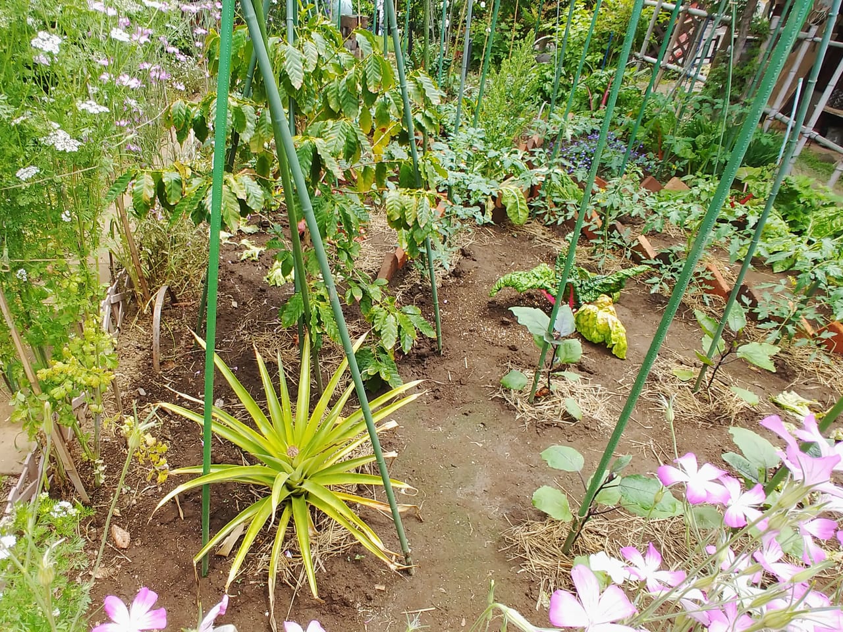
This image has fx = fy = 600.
What's the z-distance of the leafy green vegetable near (x=577, y=280) from the camera? Answer in m. No need to be exact. Tell me briefly.
=> I'd estimate 2.2 m.
Calculate the distance from the purple flower cluster near (x=608, y=157) to the leafy green vegetable near (x=577, y=280). Answer in m. No need to be exact. Tell me briefly.
=> The distance is about 1.0 m.
How far does the purple flower cluster lie from the point of view of this shot? Answer in m. No need to be exact. Tell me briefly.
=> It's about 3.0 m away.
Of the spot at pixel (x=427, y=427) and the spot at pixel (x=339, y=218), is the latter farther from the camera?
=> No
Who's closer to the camera, the spot at pixel (x=64, y=470) or the spot at pixel (x=543, y=255)? Tell me briefly.
=> the spot at pixel (x=64, y=470)
The spot at pixel (x=64, y=470) from the spot at pixel (x=427, y=427), distance? Answer in m. No need to be exact. Tell me briefly.
=> My estimate is 1.0 m.
